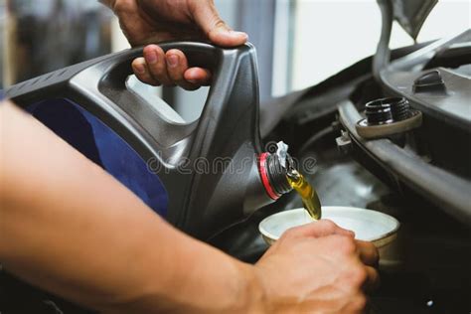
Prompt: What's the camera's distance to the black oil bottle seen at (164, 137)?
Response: about 83.0 centimeters

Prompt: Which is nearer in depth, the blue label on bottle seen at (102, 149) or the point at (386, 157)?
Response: the point at (386, 157)

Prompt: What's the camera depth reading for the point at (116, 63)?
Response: about 88.0 centimeters

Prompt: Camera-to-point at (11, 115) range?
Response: about 57.8 centimeters

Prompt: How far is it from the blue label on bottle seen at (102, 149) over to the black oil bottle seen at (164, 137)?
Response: about 5.9 centimeters

